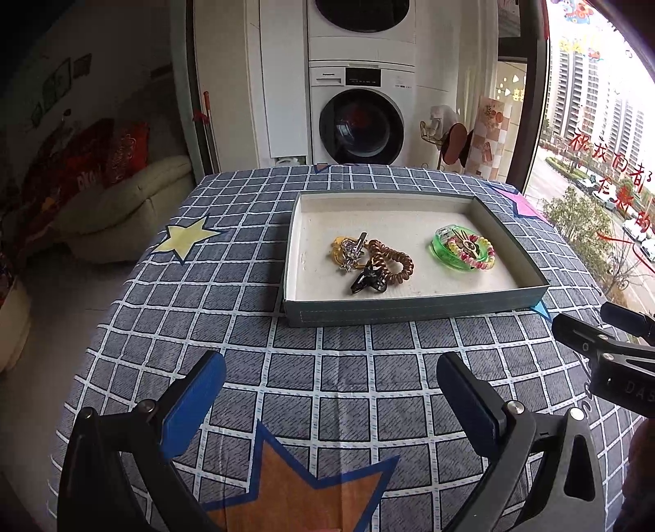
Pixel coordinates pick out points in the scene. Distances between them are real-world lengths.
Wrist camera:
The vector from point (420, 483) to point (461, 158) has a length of 1.396 m.
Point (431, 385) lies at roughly 0.180 m from the camera.
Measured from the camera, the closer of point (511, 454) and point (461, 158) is point (511, 454).
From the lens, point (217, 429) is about 0.155 m away.
